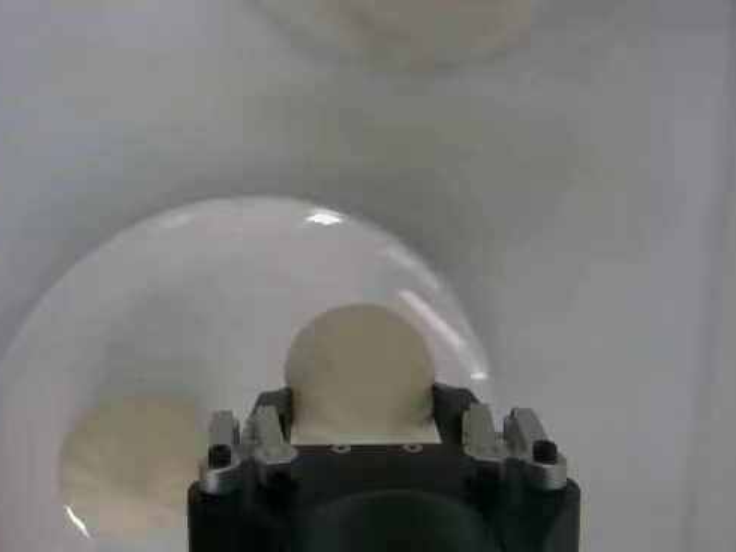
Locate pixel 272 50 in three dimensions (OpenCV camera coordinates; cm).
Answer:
(-6.3, -14.8, 32.2)

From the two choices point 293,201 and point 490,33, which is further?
point 490,33

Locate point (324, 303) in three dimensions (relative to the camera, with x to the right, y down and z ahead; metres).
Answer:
(-0.029, 0.018, 0.322)

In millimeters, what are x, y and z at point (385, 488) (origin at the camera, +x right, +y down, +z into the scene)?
(5, 62, 144)

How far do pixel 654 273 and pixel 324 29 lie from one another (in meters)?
0.32

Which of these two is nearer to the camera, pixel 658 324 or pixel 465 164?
pixel 465 164

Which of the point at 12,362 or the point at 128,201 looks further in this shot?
the point at 128,201

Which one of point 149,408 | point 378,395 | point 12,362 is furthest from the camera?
point 149,408

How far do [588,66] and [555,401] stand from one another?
0.852 feet

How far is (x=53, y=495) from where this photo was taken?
276mm

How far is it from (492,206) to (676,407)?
0.24 m

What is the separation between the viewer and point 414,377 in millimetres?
232

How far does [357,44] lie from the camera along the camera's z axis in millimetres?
339

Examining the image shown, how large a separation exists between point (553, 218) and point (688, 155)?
0.462ft

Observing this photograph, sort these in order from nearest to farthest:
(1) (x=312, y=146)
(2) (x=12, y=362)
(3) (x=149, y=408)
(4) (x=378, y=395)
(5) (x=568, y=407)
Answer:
(4) (x=378, y=395)
(2) (x=12, y=362)
(3) (x=149, y=408)
(1) (x=312, y=146)
(5) (x=568, y=407)

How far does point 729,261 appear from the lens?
428mm

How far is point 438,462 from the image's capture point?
15.6 cm

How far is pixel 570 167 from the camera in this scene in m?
0.39

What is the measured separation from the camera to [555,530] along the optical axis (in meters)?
0.14

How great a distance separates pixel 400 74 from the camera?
348 mm

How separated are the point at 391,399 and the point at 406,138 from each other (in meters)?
0.20

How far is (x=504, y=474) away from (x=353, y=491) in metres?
0.05

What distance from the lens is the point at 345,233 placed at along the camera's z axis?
0.31m
